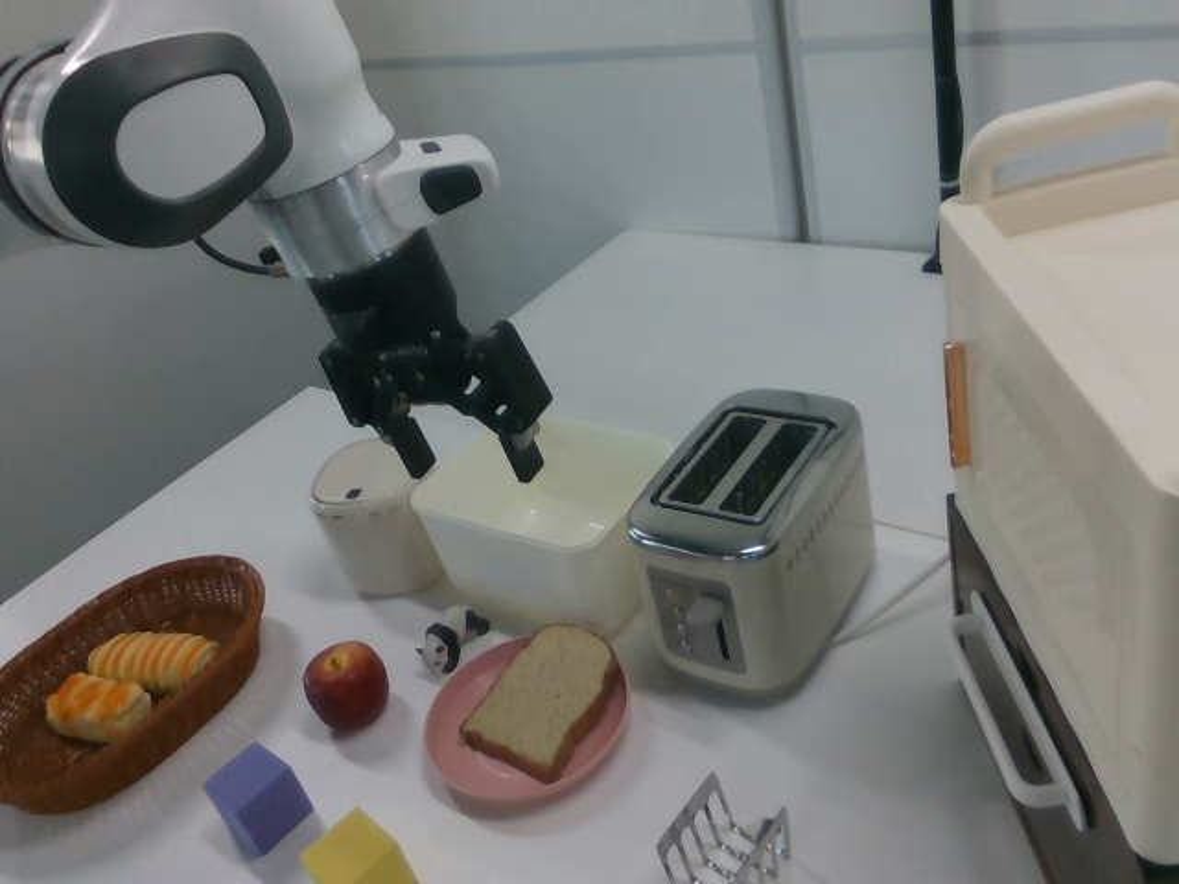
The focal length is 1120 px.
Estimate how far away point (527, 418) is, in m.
0.65
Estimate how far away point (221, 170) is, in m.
0.52
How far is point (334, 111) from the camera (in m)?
0.57
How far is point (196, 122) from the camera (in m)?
0.51
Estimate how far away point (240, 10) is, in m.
0.53
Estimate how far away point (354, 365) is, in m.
0.71
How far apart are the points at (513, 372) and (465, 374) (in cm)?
4.1
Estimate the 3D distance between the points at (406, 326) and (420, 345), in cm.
2.6
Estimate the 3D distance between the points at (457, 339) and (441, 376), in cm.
2.4
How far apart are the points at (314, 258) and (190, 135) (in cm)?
10.4
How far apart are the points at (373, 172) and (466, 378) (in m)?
0.14
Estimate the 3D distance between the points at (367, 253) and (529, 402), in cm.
12.8
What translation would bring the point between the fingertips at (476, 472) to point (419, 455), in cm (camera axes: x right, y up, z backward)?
-4.0, 1.0, -1.8
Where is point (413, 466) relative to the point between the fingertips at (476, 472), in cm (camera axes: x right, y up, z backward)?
-4.3, 0.3, -1.4
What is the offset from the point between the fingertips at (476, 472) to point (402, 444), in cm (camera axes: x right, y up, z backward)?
-4.9, 1.8, -0.6
